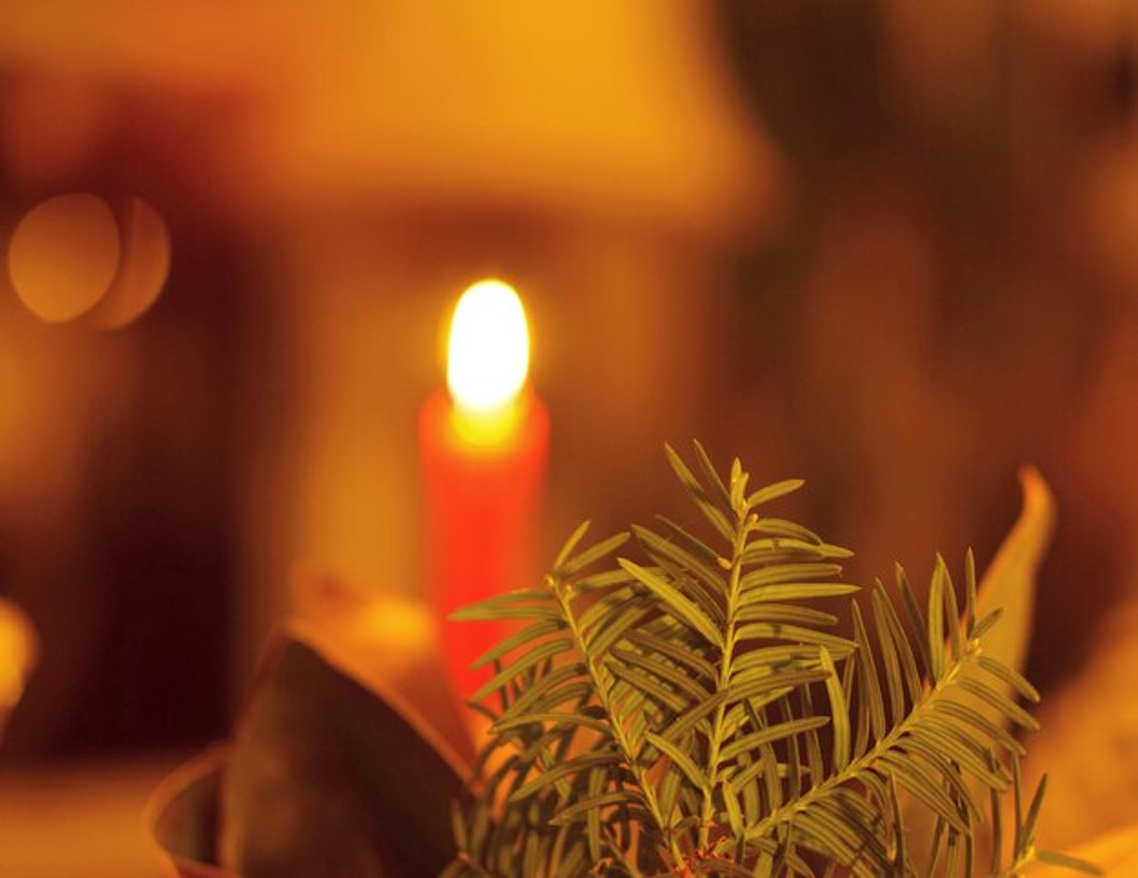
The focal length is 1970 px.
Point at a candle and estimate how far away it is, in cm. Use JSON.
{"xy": [482, 473], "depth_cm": 33.8}
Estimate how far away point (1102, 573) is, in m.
0.451
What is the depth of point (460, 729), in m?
0.279
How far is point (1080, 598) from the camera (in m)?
0.454
